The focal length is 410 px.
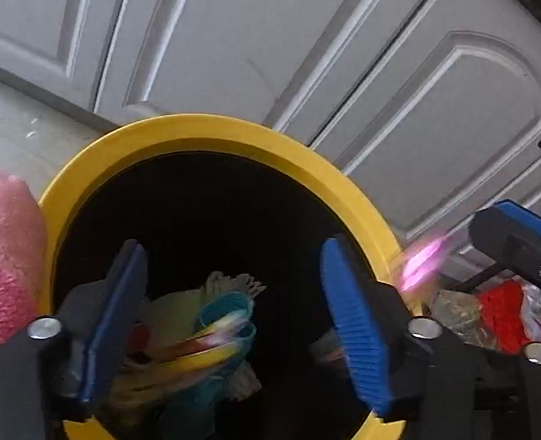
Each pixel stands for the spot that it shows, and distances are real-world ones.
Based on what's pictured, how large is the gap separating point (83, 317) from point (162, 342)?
0.30m

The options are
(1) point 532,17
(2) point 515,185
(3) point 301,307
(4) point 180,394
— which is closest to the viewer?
(4) point 180,394

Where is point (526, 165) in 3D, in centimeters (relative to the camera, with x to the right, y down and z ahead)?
(49.9, -8.4, 68.1)

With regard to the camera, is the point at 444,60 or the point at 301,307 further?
the point at 444,60

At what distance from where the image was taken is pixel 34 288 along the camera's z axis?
14.4 centimetres

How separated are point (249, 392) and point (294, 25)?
0.48m

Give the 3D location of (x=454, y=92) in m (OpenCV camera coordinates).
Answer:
(0.301, -0.192, 0.588)

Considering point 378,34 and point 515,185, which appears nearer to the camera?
point 378,34

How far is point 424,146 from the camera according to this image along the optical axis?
68.6 centimetres

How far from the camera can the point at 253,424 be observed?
0.36 metres

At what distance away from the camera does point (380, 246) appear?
1.040 feet

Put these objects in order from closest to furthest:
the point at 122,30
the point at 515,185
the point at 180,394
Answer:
the point at 180,394
the point at 122,30
the point at 515,185

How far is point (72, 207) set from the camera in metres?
0.21

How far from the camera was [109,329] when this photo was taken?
0.09 metres

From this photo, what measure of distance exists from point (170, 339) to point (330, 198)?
192 millimetres

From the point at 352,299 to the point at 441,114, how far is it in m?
0.62

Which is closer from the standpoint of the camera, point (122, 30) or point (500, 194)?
point (122, 30)

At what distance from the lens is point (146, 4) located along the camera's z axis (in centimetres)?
53.8

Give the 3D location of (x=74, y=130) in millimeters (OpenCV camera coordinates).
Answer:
(-430, -187, 811)

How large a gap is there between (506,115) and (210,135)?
0.56 metres

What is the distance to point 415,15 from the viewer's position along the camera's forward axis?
50.1 cm

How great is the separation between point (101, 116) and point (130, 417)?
1.982ft

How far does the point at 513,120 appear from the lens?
2.000ft
